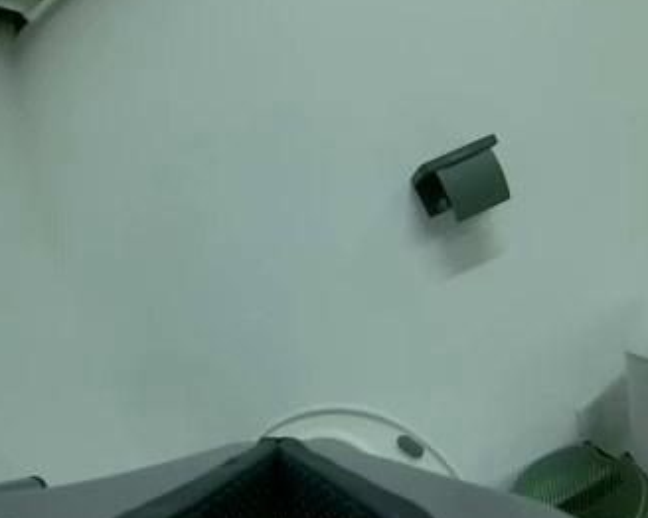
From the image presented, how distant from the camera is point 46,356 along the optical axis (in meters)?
0.610

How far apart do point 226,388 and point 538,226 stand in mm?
885

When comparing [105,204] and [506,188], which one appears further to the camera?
[105,204]

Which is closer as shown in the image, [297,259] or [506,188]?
[506,188]

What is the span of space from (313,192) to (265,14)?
561 millimetres

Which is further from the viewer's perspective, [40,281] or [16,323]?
[40,281]

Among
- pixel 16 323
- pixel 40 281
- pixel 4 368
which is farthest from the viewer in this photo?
pixel 40 281

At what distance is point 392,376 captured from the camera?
68.1cm

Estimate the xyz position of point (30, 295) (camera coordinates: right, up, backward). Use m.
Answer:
(-0.881, -0.090, -0.643)

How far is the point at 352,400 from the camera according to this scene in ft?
2.254

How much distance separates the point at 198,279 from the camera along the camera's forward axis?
0.730 m

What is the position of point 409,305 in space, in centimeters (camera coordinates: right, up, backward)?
(20.0, -10.5, -68.3)

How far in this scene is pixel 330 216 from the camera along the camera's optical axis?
704 millimetres

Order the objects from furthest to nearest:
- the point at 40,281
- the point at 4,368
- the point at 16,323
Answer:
the point at 40,281
the point at 16,323
the point at 4,368

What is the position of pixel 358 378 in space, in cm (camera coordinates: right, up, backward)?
(8.8, -28.6, -68.8)

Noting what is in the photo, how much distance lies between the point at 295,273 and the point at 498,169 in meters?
0.497

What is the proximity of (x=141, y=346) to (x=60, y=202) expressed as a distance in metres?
0.592

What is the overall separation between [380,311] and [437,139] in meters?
0.428

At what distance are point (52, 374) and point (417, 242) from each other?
41.46 inches

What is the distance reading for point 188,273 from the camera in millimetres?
733

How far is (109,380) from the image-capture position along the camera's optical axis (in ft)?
2.460

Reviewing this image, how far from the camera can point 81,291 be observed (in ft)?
2.513

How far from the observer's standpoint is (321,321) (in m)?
0.700
